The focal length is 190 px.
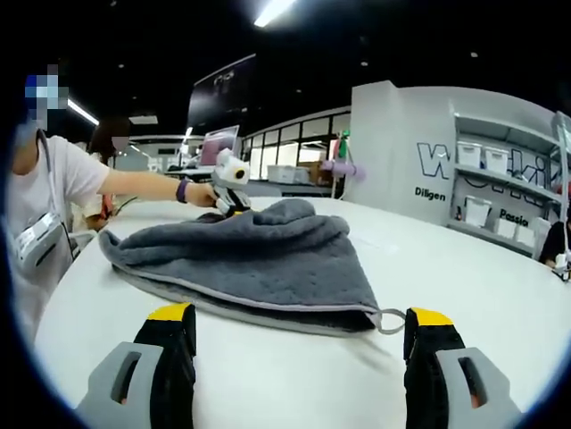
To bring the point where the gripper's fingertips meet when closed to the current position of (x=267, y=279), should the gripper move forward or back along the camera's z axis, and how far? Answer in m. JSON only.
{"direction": "forward", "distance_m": 0.066}

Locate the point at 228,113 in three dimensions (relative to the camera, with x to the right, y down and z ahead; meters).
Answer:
(-0.347, -0.559, 0.787)

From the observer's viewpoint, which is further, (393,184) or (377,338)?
(393,184)

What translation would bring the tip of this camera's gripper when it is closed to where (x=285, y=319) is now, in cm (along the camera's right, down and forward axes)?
(-2.2, 2.8, 2.1)

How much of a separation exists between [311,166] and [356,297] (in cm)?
305.3

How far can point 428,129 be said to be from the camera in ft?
6.194

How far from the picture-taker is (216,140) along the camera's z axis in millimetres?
955

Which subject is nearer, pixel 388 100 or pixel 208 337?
pixel 208 337

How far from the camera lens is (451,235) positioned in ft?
1.864

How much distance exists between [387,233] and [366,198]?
234.3 cm

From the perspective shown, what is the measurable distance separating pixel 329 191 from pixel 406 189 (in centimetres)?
117.7

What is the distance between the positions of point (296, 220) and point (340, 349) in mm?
191

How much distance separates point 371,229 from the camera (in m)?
0.527

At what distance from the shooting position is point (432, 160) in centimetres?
195.3

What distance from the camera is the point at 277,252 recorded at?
9.78 inches

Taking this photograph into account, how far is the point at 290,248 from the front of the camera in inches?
10.20

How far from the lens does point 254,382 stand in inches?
3.47

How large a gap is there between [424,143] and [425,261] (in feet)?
8.350

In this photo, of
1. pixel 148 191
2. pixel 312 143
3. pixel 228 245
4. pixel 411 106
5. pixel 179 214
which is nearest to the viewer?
pixel 228 245

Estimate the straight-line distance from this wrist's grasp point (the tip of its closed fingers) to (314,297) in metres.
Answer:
0.042

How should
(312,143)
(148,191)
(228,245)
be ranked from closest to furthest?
(228,245) < (148,191) < (312,143)

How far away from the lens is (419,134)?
6.601 ft

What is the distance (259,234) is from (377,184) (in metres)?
2.655

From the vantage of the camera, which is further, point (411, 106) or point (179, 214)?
point (411, 106)

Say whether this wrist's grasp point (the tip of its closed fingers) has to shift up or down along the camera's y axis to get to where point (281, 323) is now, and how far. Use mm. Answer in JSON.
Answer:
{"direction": "down", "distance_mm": 30}

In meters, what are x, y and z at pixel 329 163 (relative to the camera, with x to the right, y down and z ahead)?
(0.418, -0.783, 2.323)

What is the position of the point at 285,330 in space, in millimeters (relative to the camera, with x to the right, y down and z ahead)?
(-10, 91, 143)
